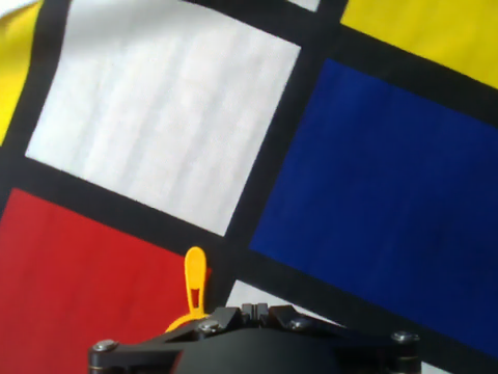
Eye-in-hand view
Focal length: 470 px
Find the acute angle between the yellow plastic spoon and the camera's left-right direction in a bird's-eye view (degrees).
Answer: around 76 degrees
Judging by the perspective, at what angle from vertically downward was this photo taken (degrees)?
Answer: around 5 degrees
